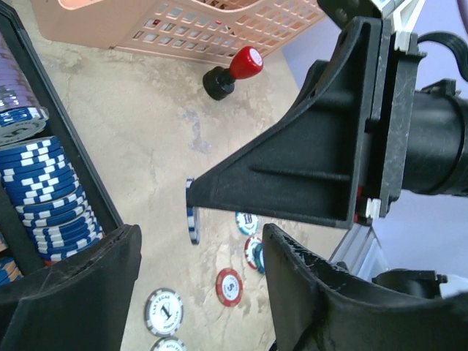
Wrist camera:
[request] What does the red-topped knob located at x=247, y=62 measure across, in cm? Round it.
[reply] The red-topped knob located at x=247, y=62: about 4 cm.
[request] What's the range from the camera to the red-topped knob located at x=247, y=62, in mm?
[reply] It's roughly 371 mm from the lens.
